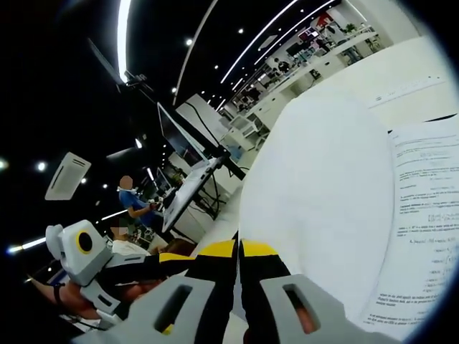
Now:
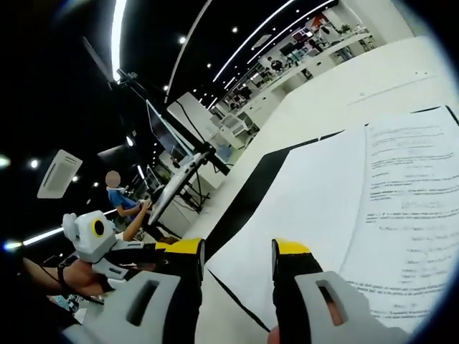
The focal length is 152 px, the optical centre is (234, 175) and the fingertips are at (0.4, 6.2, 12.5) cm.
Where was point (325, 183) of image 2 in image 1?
[350, 192]
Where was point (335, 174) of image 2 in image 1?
[359, 183]
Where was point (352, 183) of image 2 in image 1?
[379, 194]
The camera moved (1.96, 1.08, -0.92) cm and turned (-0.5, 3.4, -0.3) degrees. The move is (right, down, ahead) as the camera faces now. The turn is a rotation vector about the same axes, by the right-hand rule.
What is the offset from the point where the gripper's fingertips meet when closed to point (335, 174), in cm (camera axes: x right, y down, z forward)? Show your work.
Same point in image 1: (359, 183)
Lens distortion: too large to triangulate
Estimated depth ≈ 17.6 cm
Right of the camera ≈ 13.8 cm
Down from the camera ≈ -0.1 cm
From the fingertips = (right, down, depth) - fingertips = (13.8, -0.1, 17.6) - (0.4, 6.2, 12.5) = (13.4, -6.3, 5.1) cm
Is that point where the fingertips would close? no
